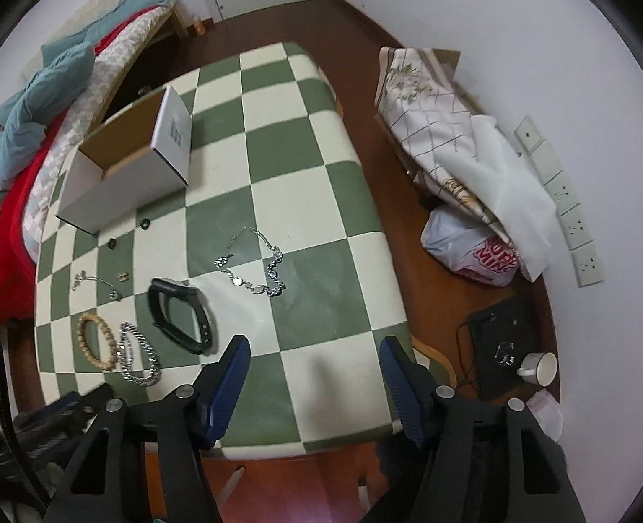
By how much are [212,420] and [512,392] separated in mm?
805

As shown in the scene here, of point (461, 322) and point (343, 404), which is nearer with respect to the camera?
point (343, 404)

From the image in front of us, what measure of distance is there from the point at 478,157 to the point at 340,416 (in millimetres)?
573

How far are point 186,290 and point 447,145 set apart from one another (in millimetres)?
604

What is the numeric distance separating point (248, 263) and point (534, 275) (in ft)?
2.089

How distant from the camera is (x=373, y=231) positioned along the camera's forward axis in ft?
0.742

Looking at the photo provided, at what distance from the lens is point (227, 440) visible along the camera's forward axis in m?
0.181

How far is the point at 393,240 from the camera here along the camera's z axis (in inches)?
27.48

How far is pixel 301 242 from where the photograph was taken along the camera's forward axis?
8.94 inches

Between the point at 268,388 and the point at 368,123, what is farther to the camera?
the point at 368,123

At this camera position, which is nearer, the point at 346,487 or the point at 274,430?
the point at 274,430

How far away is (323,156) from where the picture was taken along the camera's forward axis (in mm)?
252

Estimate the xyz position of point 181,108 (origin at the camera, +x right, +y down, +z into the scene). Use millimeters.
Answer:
(-174, -196, 248)

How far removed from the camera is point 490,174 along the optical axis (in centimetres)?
41.4

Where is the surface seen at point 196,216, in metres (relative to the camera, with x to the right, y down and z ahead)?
(-0.129, -0.048, 0.244)

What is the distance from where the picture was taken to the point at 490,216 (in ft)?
1.443

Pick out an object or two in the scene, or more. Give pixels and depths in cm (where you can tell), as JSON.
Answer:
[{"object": "black mat", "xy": [505, 346], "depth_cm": 55.6}, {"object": "silver link bracelet", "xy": [253, 262]}, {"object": "watch band", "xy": [180, 314]}, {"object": "cup", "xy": [540, 369]}, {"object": "plastic bag", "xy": [471, 249], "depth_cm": 53.1}]

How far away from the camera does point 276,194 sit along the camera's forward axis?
243 millimetres
